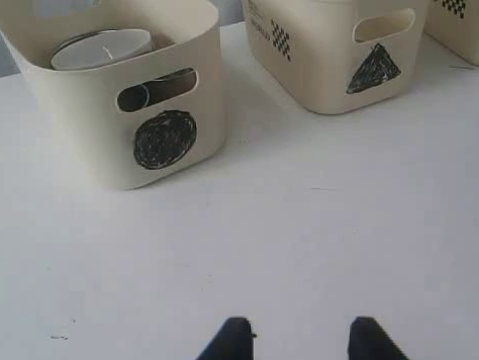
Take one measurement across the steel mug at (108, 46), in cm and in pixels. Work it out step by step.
Real span ≈ 11.1 cm
Endpoints: (52, 60), (150, 37)
Apparent span = √((150 − 52)² + (60 − 37)²) = 101 px
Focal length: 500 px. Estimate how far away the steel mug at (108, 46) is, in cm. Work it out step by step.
Depth = focal length × real span / apparent span = 500 × 11.1 / 101 = 55.0 cm
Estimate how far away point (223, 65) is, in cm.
69.5
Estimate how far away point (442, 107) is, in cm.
60.9
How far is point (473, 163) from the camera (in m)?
0.534
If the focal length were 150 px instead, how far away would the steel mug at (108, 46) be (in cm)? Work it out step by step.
Depth = focal length × real span / apparent span = 150 × 11.1 / 101 = 16.5 cm
